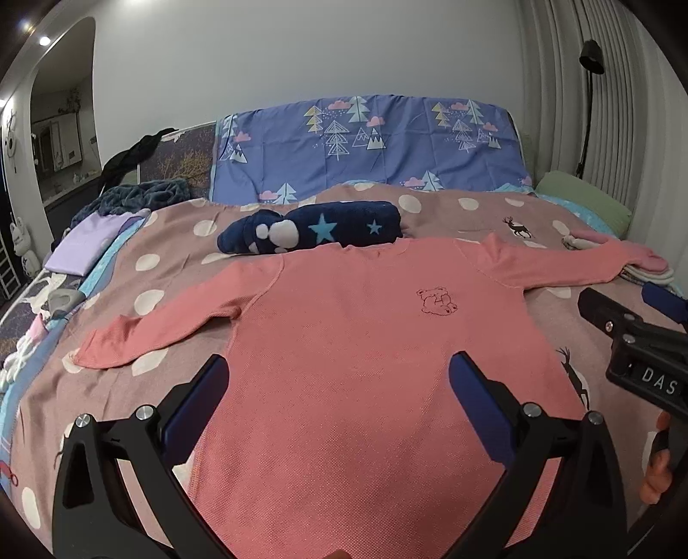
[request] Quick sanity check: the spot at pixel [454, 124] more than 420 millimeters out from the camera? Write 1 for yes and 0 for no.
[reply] 1
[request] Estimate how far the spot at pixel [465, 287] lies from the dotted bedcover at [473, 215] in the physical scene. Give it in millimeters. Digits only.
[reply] 438
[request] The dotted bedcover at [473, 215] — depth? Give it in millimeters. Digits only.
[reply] 673
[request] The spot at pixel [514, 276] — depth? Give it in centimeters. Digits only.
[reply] 33.7
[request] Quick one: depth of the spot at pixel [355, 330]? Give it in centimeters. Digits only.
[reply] 29.5
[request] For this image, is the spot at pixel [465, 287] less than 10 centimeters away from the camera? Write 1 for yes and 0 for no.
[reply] 0
